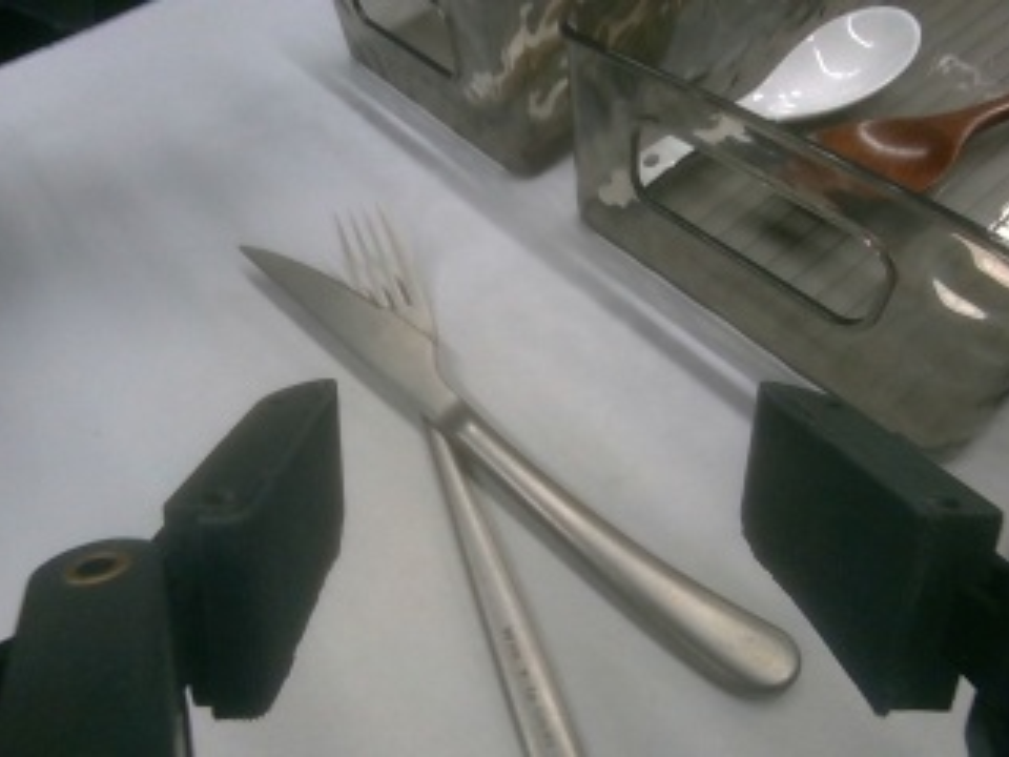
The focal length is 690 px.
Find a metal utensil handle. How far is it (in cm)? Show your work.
Location: (726, 641)
Edge pixels: (508, 487), (787, 683)
Size in the image = sqrt((787 - 508)^2 + (683 - 487)^2) = 341 px
Actual size ≈ 8.5 cm
Distance from the camera = focal length * actual size / size in the image = 690 * 8.5 / 341 = 17.2 cm
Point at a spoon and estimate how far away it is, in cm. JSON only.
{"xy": [906, 149], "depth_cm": 23.0}
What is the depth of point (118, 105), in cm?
36.3
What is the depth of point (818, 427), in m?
0.083
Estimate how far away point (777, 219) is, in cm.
24.6
